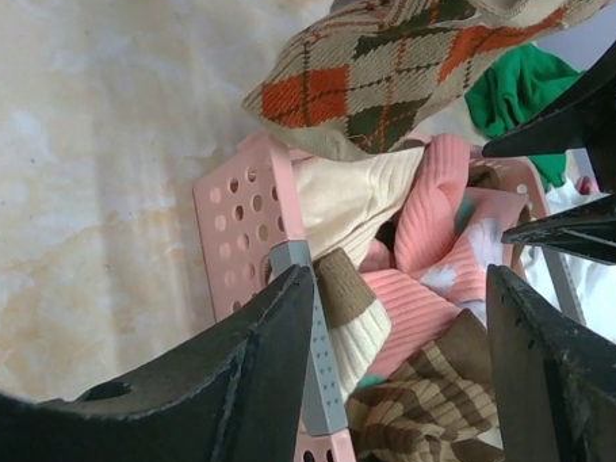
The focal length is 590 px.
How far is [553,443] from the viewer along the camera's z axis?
0.080 m

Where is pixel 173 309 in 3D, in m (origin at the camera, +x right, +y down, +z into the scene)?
(-0.064, 0.038, 0.303)

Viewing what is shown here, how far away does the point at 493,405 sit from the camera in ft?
0.993

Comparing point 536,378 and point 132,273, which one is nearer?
point 536,378

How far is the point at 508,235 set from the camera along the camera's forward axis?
0.358 metres

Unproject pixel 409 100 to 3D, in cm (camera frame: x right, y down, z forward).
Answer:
(4.0, -5.1, 22.4)

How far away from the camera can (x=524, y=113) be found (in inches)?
25.01

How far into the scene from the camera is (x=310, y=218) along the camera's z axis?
33.5cm

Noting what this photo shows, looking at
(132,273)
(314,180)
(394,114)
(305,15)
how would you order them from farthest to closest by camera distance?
(305,15)
(314,180)
(132,273)
(394,114)

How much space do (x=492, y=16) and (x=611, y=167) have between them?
0.918ft

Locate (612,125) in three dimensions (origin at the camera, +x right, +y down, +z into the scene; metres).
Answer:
(0.199, -0.069, 0.355)

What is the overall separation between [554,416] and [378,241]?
285 mm

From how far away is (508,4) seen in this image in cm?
12.5

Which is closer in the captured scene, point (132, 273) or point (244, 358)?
point (244, 358)

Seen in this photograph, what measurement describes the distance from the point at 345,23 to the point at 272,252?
10.6cm

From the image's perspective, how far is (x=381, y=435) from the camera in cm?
27.8

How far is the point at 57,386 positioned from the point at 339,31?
182mm

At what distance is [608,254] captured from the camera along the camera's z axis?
0.352 meters

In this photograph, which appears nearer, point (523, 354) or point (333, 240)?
point (523, 354)

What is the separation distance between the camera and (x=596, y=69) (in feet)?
1.104

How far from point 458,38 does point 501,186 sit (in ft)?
0.982

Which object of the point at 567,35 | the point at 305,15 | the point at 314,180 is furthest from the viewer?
the point at 567,35

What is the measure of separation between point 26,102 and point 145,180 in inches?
2.49
